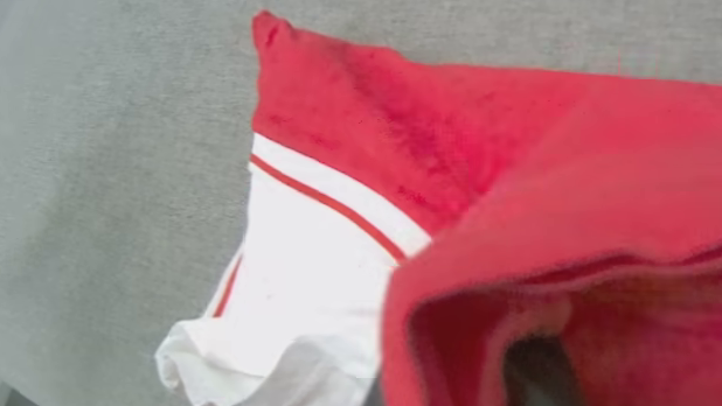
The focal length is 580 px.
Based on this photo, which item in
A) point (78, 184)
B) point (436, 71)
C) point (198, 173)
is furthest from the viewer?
point (78, 184)

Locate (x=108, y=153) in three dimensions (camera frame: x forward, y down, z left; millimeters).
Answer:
(364, -28, 145)

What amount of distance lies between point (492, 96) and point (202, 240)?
16.2cm

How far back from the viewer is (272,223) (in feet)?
0.766

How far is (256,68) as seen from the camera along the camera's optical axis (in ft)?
0.988

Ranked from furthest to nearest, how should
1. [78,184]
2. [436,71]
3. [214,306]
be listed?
[78,184] → [214,306] → [436,71]

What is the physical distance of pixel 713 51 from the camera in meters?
0.162

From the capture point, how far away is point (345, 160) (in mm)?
217

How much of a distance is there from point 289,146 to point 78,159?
0.680 feet

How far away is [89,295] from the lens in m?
0.343

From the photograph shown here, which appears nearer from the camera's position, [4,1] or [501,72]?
[501,72]

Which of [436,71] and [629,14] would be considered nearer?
[629,14]

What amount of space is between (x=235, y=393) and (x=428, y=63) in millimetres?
145

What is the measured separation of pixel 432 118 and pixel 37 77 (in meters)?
0.380

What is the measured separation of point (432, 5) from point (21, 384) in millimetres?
327

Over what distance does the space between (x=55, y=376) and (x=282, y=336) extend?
207mm

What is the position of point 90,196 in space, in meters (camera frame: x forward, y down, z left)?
(0.365, -0.003, 0.156)

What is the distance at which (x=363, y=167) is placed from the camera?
21.1 cm

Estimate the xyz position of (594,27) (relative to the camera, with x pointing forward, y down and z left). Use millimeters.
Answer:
(190, -62, -80)

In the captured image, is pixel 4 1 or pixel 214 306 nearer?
pixel 214 306

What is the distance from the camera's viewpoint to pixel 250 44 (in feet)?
1.016

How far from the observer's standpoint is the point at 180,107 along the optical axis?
1.084 ft

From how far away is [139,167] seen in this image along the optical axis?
13.37 inches
